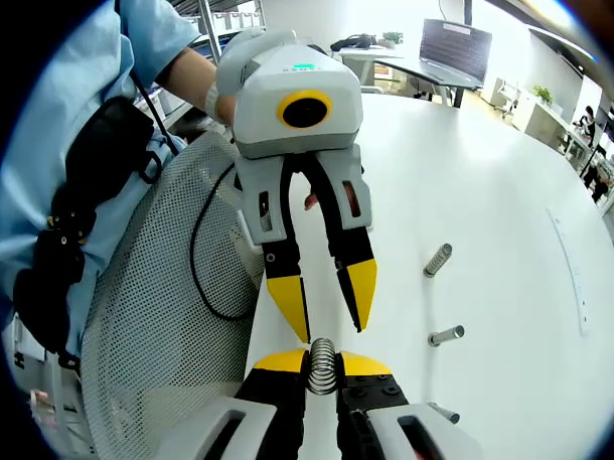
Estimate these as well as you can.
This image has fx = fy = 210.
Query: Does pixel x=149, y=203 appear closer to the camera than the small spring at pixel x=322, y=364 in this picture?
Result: No
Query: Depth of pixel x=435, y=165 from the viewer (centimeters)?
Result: Approximately 33.3 centimeters
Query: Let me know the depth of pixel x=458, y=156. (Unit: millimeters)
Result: Approximately 345 millimeters
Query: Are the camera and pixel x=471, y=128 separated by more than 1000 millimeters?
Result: No
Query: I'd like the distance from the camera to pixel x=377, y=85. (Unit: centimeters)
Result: Approximately 269.8 centimeters
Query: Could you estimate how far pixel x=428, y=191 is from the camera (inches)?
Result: Approximately 11.7 inches
